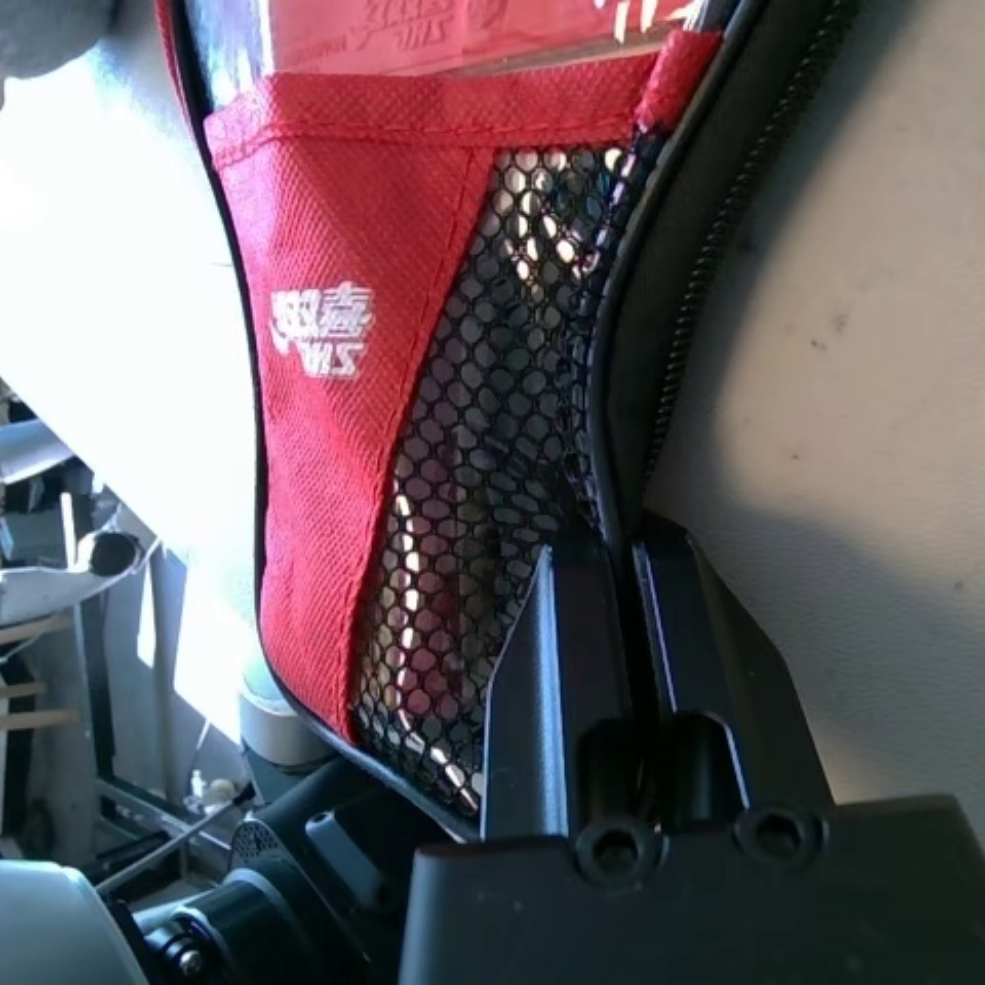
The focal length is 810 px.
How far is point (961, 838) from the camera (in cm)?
6.2
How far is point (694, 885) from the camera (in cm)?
6.0
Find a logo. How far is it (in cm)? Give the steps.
Position in the image: (319, 323)
Edge pixels: (321, 290), (321, 378)
Size in pixels = 378 - 290 = 88 px
Real size: about 1.6 cm
Distance from the camera = focal length * real size / size in pixels = 810 * 1.6 / 88 = 14.7 cm
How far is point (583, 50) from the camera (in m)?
0.123
